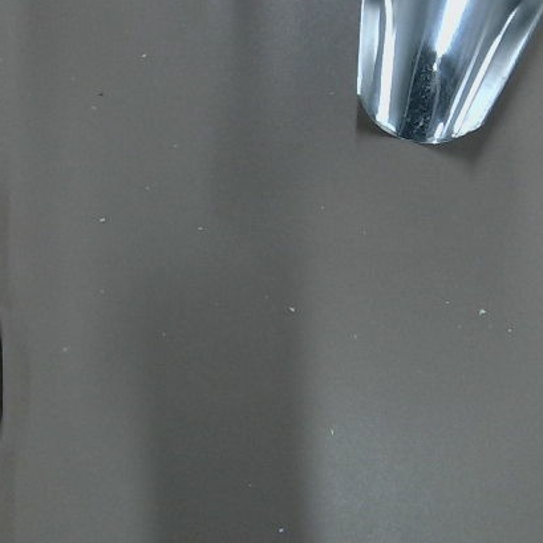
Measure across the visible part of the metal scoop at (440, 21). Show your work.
Actual span ~ 8.9 cm
Edges: (360, 16), (535, 27)
Span in pixels = sqrt((535 - 360)**2 + (27 - 16)**2) = 175 px
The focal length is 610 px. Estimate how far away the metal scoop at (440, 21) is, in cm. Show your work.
Depth = focal length * actual span / span in pixels = 610 * 8.9 / 175 = 31.0 cm
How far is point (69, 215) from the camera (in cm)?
35.0
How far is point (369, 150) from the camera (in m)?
0.34
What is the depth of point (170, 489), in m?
0.34
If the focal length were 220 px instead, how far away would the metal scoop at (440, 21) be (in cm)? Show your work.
Depth = focal length * actual span / span in pixels = 220 * 8.9 / 175 = 11.2 cm
